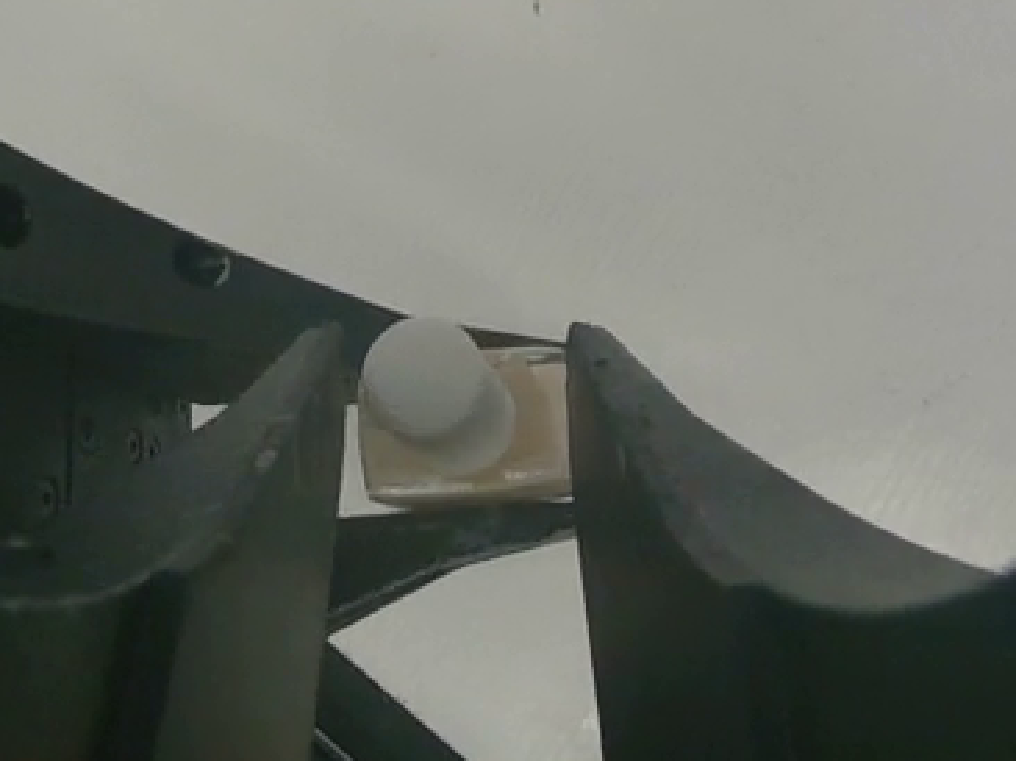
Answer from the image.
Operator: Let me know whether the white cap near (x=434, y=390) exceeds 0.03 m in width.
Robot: No
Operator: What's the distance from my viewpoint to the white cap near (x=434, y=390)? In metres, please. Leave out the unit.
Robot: 0.159
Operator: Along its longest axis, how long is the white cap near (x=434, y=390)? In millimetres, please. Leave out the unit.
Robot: 26
